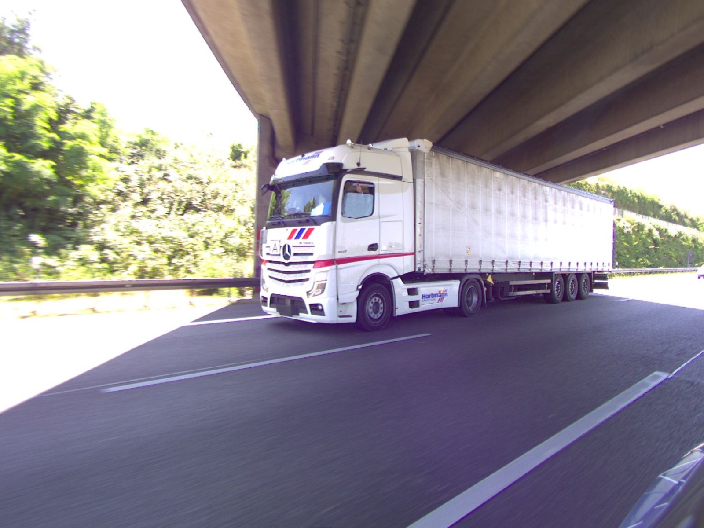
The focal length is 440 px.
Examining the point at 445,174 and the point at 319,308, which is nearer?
the point at 319,308

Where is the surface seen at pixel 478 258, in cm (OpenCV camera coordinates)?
(327, -15, 1162)

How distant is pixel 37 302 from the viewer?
1124 centimetres

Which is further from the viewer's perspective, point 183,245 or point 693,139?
point 183,245

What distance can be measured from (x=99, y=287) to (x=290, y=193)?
565 centimetres

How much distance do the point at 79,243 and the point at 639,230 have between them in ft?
206

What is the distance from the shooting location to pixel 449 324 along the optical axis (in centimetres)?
991

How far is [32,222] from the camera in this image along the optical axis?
14.4 meters

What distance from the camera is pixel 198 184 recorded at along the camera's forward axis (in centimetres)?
2100

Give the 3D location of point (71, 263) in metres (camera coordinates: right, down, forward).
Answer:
(-9.15, -0.02, 13.63)

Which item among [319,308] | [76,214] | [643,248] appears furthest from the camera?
[643,248]

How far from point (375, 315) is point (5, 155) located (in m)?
13.2

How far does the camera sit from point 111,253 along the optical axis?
14262 mm

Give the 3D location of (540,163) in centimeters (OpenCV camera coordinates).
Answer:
(759, -392, 1815)

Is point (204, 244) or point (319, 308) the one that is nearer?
point (319, 308)

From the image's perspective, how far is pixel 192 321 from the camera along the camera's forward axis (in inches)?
369

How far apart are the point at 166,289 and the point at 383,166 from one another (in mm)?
9299

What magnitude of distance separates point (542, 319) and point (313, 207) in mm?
6171

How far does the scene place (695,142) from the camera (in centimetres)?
1389

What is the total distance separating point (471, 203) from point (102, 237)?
1229cm

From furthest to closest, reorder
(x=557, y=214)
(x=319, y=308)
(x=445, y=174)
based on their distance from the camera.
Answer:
1. (x=557, y=214)
2. (x=445, y=174)
3. (x=319, y=308)

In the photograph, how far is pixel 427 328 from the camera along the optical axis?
9.23 meters

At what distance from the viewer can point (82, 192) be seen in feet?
54.9
